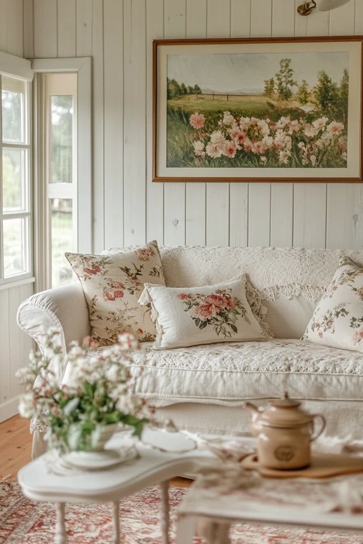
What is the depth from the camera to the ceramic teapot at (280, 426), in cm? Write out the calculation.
Edges: (250, 425), (325, 425)
Actual span parallel to the image plane ≈ 18.6 cm
Apparent span = 325 - 250 = 75 px
Focal length ≈ 700 px
Distance = focal length · actual span / apparent span = 700 · 18.6 / 75 = 173.6 cm
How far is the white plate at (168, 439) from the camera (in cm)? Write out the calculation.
Edges: (141, 438), (196, 444)
Actual span parallel to the image plane ≈ 15.7 cm
Apparent span = √((196 - 141)² + (444 - 438)²) = 55 px
Distance = focal length · actual span / apparent span = 700 · 15.7 / 55 = 199.8 cm
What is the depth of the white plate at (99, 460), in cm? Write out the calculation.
Edges: (60, 462), (138, 455)
Actual span parallel to the image plane ≈ 19.6 cm
Apparent span = √((138 - 60)² + (462 - 455)²) = 78 px
Distance = focal length · actual span / apparent span = 700 · 19.6 / 78 = 175.9 cm
